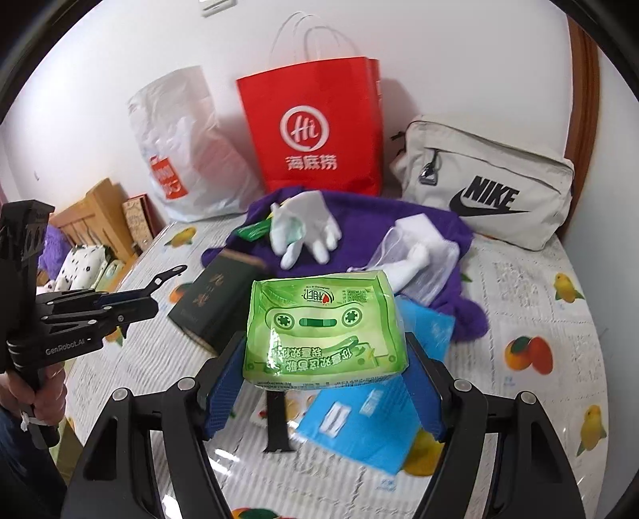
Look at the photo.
### is the spot at pixel (301, 385) behind the spot at pixel (217, 137) depth-wise
True or false?
False

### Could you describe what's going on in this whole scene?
A table with a fruit-patterned cover is crowded with items, including a green plastic-wrapped pack, a blue packet, a dark box, white gloves and a purple cloth. A red paper bag, a white plastic bag and a pale Nike bag stand at the back against a white wall. A black gripper reaches in from the bottom, and a hand holds another black device on the left.

### How much distance separates the camera from the spot at pixel (389, 456)? Reply in plain English.
Approximately 13.7cm.

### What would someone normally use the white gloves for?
Protecting the hands during work.

### Please give distance of the spot at pixel (301, 385) from the green tissue pack at pixel (324, 331). Reply in plain English.
Around 2.6cm, point to point.

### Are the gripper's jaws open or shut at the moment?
The gripper looks open, with its two jaws spread apart.

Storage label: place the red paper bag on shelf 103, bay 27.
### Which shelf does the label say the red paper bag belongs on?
The label says it belongs on shelf 103.

